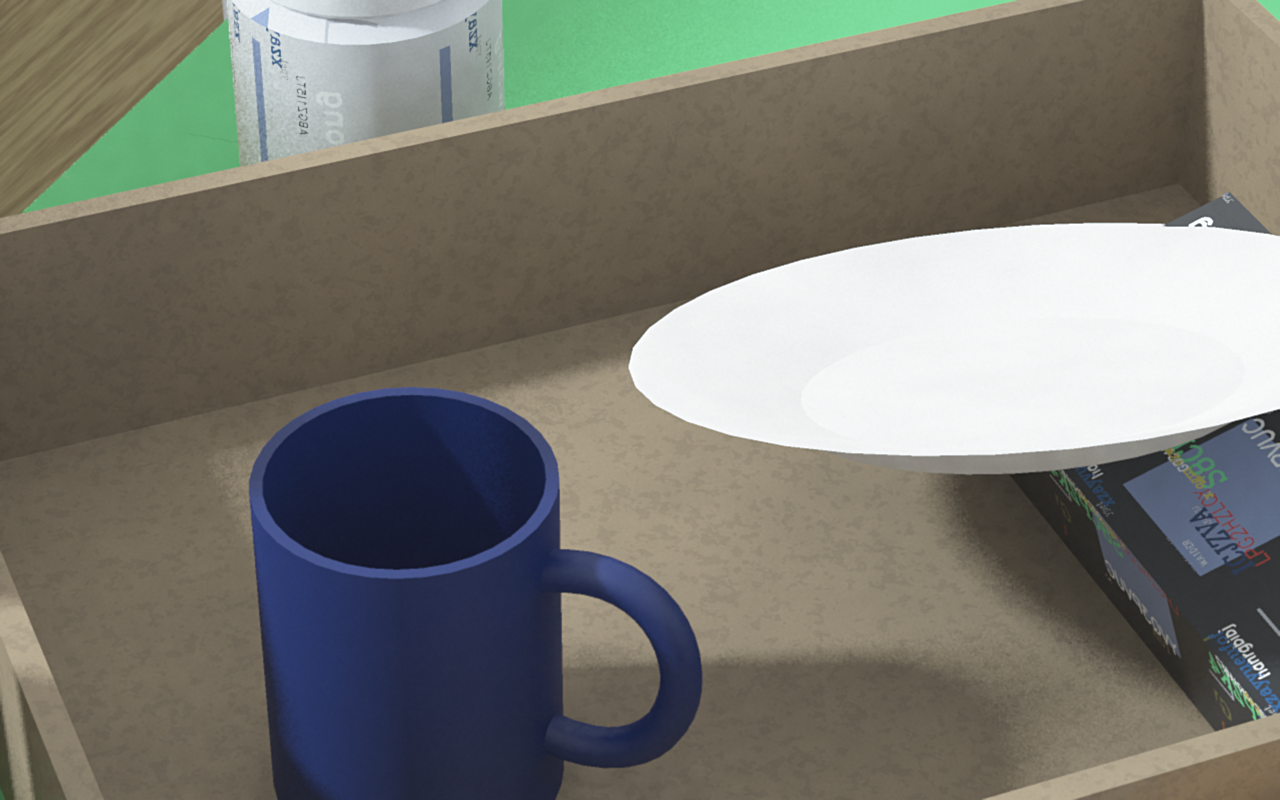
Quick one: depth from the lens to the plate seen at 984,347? ~894 mm
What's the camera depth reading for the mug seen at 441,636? ~778 mm
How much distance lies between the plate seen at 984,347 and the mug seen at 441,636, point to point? ~187 mm
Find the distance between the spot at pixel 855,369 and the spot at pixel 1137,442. ~107 mm
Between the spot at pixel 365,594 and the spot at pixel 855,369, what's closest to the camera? the spot at pixel 365,594
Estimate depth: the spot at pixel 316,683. ~793 mm
